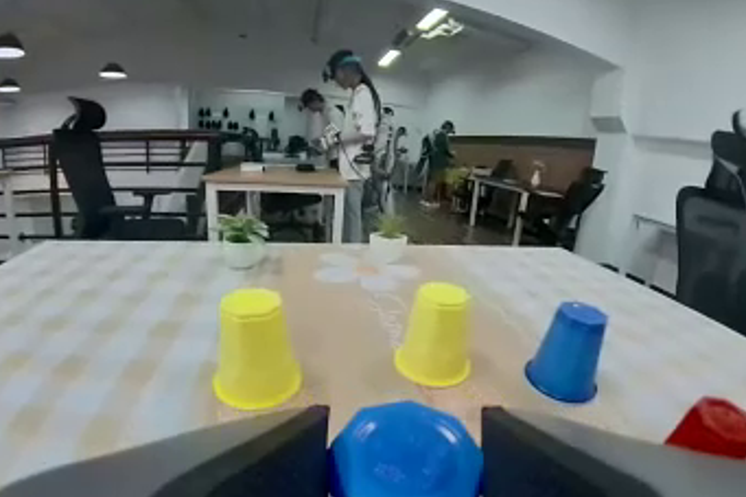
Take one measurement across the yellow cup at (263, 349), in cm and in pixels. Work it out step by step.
True span ≈ 5.4 cm
Endpoints: (219, 349), (292, 349)
Span in pixels = 292 − 219 = 73 px
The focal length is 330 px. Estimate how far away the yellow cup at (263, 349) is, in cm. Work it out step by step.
Distance = focal length × true span / span in pixels = 330 × 5.4 / 73 = 24.4 cm
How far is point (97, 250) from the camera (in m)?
0.469
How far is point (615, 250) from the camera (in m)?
3.087
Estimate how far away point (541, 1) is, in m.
2.281
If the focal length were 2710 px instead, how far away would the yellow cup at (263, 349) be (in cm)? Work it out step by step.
Distance = focal length × true span / span in pixels = 2710 × 5.4 / 73 = 200.5 cm
